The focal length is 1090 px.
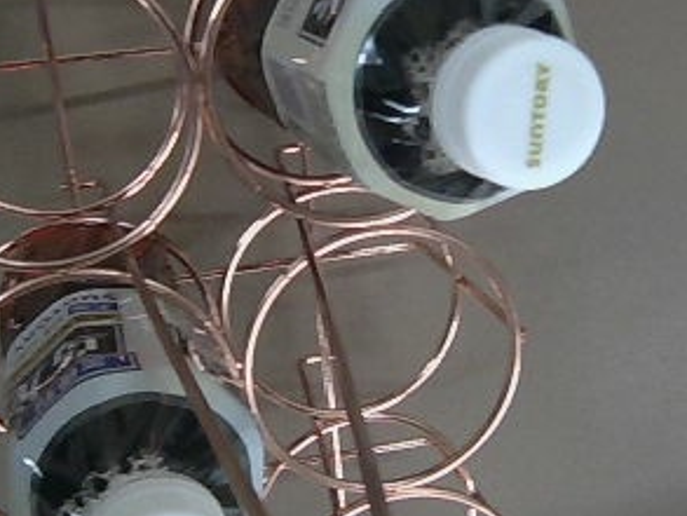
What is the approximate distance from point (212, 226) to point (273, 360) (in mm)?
65

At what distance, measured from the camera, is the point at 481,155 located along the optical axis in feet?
0.855

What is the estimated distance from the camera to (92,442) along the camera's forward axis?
0.284 meters

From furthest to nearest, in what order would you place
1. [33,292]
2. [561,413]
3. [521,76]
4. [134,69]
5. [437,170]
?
[561,413] > [134,69] > [33,292] > [437,170] > [521,76]

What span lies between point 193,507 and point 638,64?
0.890 ft

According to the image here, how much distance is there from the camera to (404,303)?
467mm

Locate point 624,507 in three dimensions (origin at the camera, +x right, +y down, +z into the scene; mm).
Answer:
(133, 118, 515)

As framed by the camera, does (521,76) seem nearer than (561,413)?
Yes

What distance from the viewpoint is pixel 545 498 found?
1.669 feet

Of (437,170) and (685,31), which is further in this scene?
(685,31)

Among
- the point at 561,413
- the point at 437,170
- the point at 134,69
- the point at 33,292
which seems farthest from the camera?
the point at 561,413

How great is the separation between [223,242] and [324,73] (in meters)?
0.173

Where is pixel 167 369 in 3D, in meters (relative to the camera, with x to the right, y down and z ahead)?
(-0.049, 0.031, 0.307)

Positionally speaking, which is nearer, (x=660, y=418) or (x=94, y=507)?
(x=94, y=507)

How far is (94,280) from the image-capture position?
0.384 meters

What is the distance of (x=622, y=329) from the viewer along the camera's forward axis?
0.482m

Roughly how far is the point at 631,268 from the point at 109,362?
0.252 metres

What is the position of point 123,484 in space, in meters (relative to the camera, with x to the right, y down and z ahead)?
(-0.055, 0.056, 0.272)

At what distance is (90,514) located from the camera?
271 mm

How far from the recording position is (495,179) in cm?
26.5

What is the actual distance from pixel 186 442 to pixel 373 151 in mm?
91

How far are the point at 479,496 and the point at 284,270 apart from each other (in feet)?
0.461

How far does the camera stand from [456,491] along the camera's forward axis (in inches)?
19.49
